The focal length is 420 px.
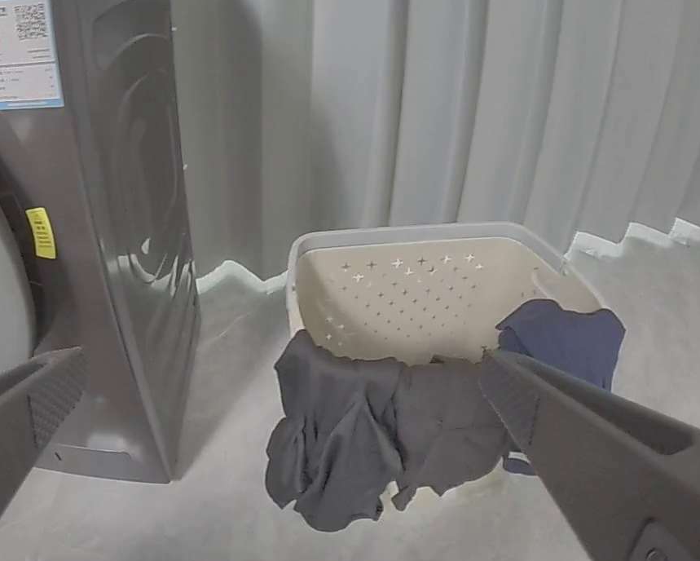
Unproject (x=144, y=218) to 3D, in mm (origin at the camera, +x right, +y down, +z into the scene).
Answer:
(-249, -66, 481)

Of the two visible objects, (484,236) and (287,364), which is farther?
(484,236)

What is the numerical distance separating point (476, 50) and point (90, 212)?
83.1 centimetres

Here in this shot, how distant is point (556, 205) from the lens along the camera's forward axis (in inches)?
44.38

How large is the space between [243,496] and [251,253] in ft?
1.817

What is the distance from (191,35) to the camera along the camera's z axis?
0.687 m

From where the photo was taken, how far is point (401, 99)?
89.4 centimetres

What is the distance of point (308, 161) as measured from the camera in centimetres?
95.2

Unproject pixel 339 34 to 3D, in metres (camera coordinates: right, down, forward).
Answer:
(-0.009, -0.497, 0.775)

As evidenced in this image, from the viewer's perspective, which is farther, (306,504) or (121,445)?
(121,445)

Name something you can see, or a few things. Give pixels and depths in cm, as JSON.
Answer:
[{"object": "basket", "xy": [421, 290], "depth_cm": 72.0}, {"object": "black clothes", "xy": [364, 436], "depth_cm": 43.4}]

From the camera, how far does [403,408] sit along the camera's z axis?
1.473ft

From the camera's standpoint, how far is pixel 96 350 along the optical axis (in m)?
0.431

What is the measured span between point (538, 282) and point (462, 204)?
0.506 meters

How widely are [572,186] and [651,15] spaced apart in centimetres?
50.4

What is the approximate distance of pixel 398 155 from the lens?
993 millimetres

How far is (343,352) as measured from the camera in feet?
2.521

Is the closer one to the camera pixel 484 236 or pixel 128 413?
pixel 128 413
